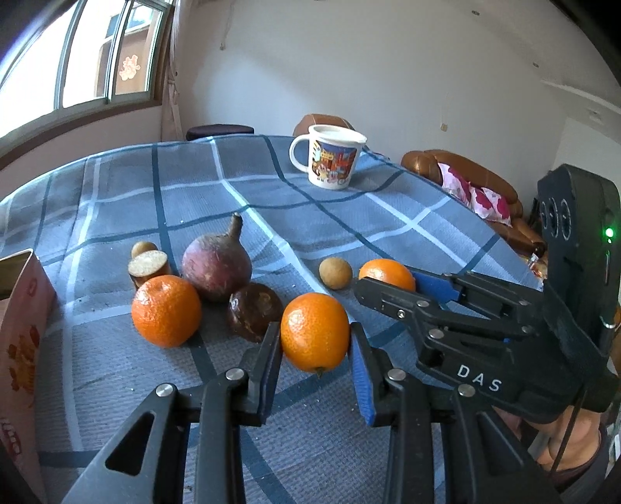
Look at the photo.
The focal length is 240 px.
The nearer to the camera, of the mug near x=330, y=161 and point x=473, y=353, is point x=473, y=353.
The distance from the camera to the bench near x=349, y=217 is 31.9 cm.
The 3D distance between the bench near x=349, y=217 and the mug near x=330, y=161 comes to 10.9 cm.
